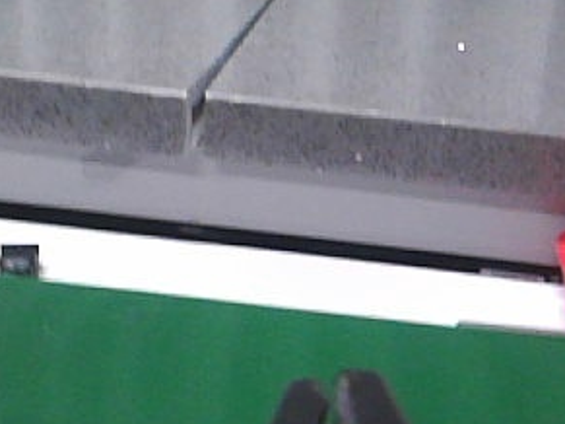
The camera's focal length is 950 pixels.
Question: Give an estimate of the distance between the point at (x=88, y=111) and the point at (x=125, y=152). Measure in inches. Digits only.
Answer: 1.3

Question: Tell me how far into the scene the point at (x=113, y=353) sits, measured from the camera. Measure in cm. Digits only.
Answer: 35.3

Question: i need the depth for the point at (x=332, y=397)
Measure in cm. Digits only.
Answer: 10.9

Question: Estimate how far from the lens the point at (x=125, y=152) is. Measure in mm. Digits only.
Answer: 565

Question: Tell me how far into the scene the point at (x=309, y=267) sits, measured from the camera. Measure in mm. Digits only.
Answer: 563

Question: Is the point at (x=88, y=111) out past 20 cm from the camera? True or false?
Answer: true

